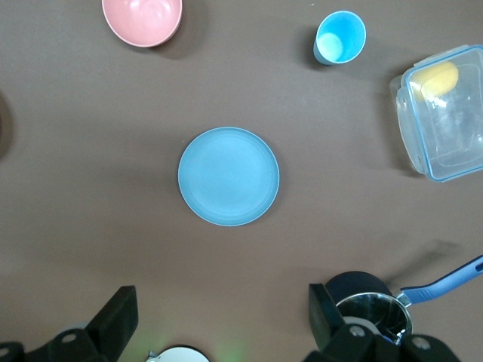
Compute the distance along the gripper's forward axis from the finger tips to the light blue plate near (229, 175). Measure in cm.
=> 43.9
